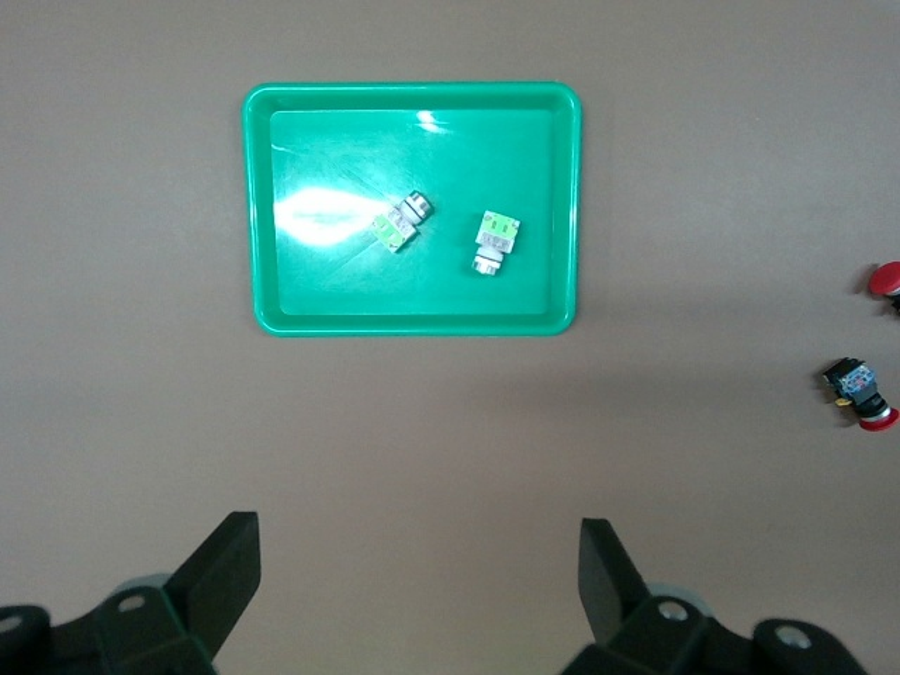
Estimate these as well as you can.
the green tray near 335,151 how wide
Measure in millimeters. 334mm
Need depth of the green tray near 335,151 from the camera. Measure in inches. 22.3in
